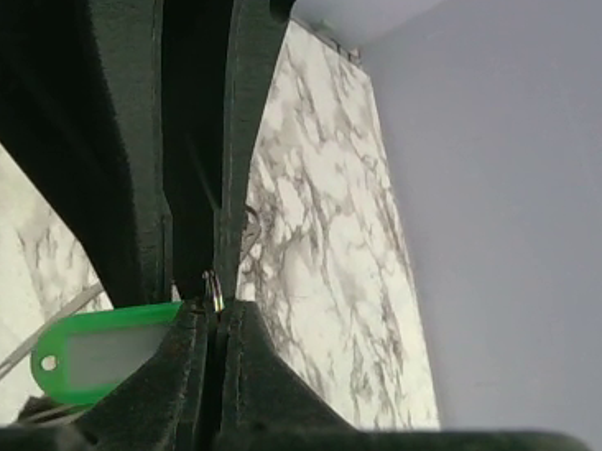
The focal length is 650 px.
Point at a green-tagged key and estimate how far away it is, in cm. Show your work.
Pixel: (89, 353)
Opposite edges: (43, 389), (144, 306)
Size in pixels = sqrt((144 - 43)^2 + (389 - 306)^2) = 131 px
Real size: about 3.2 cm
Depth = focal length * real size / size in pixels = 650 * 3.2 / 131 = 15.9 cm
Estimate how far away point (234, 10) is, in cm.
14.5
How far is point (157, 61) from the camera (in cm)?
13.5
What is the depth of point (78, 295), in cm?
43.4
